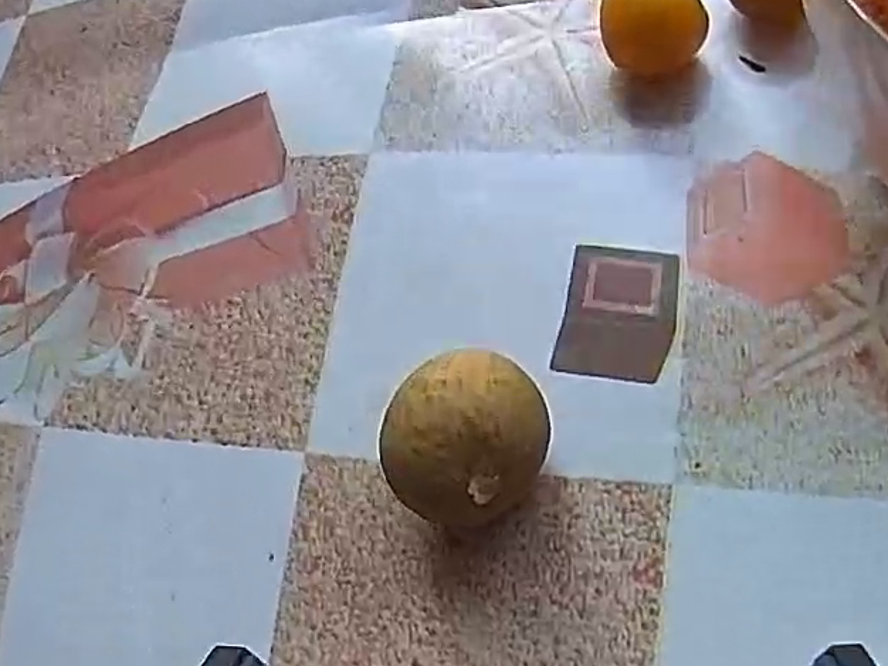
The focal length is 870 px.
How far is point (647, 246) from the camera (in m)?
0.16
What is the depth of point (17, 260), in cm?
18.5
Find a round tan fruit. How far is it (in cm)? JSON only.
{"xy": [465, 422], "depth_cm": 12.7}
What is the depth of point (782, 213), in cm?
15.4
